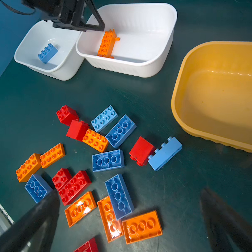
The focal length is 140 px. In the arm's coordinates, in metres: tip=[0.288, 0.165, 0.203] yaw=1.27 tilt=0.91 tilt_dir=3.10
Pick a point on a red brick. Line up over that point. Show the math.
Red brick: pixel (141, 150)
Where the gripper would land: (157, 192)
Error right in the image ~ -0.022 m
Error up in the image ~ 0.068 m
Image right, in the arm's axes = (cos(yaw), sin(yaw)) = (cos(1.27), sin(1.27)) = (0.296, 0.955)
Image up, in the arm's axes = (-sin(yaw), cos(yaw)) = (-0.955, 0.296)
Move = error right * image right + error up * image up = -0.022 * (0.296, 0.955) + 0.068 * (-0.955, 0.296) = (-0.071, -0.001) m
New position = tip + move = (0.288, 0.165) + (-0.071, -0.001) = (0.217, 0.164) m
Distance to move = sqrt((-0.071)**2 + (-0.001)**2) = 0.071 m
Lined up before the move (within 0.02 m)? 0.071 >= 0.02, so no
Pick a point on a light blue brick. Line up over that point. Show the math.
Light blue brick: pixel (165, 153)
Where the gripper would land: (157, 192)
Error right in the image ~ 0.021 m
Error up in the image ~ 0.059 m
Image right, in the arm's axes = (cos(yaw), sin(yaw)) = (cos(1.27), sin(1.27)) = (0.296, 0.955)
Image up, in the arm's axes = (-sin(yaw), cos(yaw)) = (-0.955, 0.296)
Move = error right * image right + error up * image up = 0.021 * (0.296, 0.955) + 0.059 * (-0.955, 0.296) = (-0.050, 0.038) m
New position = tip + move = (0.288, 0.165) + (-0.050, 0.038) = (0.238, 0.203) m
Distance to move = sqrt((-0.050)**2 + 0.038**2) = 0.063 m
Lined up before the move (within 0.02 m)? 0.063 >= 0.02, so no
